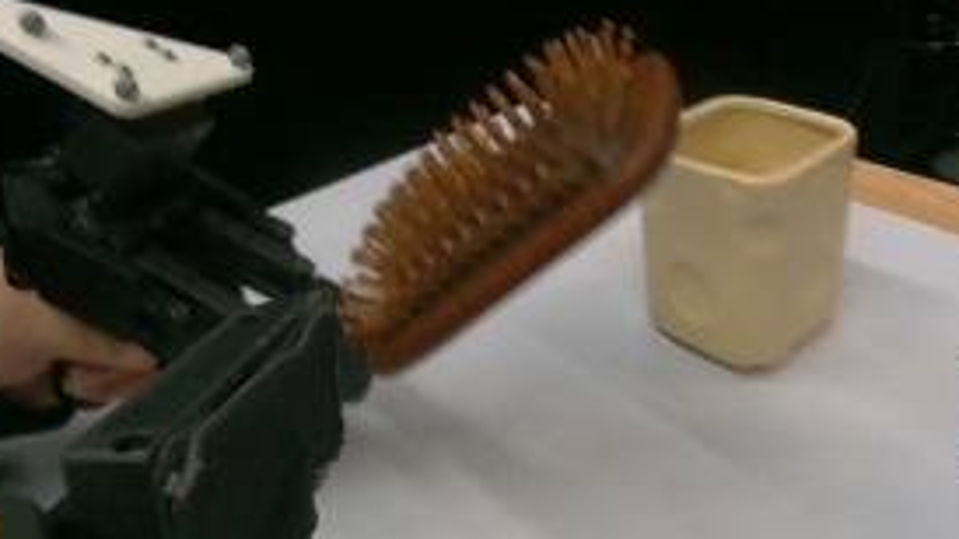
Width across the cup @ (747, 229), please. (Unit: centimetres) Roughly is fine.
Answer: 10 centimetres
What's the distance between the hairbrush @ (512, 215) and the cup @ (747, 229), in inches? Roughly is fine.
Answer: 6 inches
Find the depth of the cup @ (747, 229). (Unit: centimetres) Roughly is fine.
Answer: 33 centimetres
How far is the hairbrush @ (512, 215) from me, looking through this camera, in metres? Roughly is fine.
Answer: 0.20 metres
